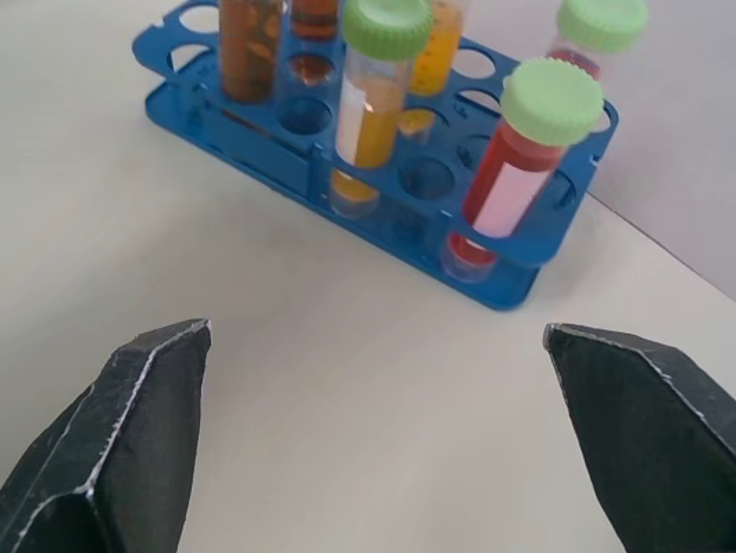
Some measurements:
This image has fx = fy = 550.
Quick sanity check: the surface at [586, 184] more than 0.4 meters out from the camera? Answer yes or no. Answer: no
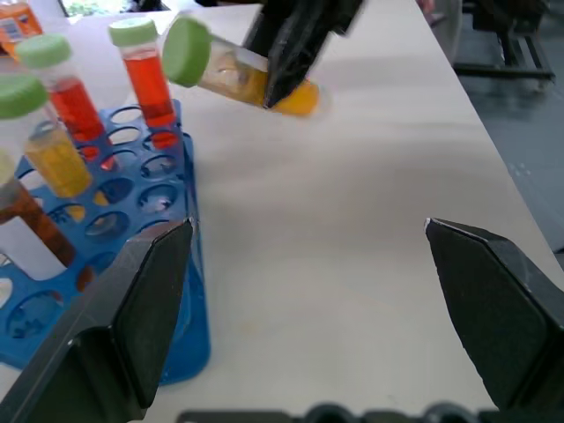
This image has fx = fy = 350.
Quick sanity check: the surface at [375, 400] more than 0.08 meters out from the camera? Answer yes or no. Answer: yes
